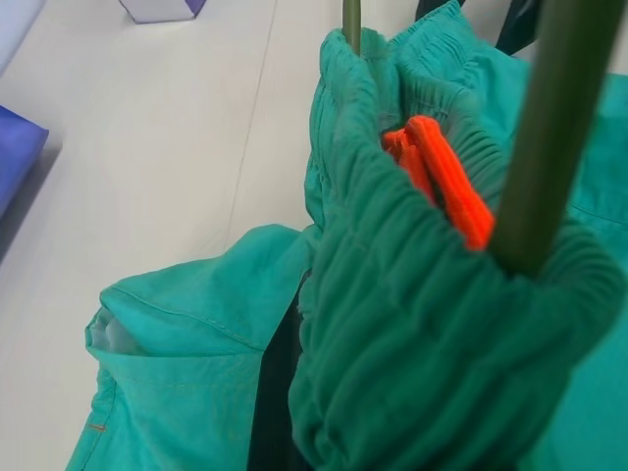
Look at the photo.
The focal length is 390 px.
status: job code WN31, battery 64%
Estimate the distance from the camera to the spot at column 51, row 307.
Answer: approximately 298 mm
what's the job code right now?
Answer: it's WN31
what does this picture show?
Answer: a close-up of green clothing with a gathered elastic edge on a pale surface, with something bright orange tucked inside.
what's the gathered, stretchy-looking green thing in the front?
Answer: it looks like the elastic waistband of a piece of clothing.
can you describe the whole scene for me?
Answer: green and teal fabric with a ruffled elastic band lies on a whitish surface, with a bright orange strip showing inside the band. olive-coloured rods reach in from the top, and there are bluish-purple objects over on the left and at the top.
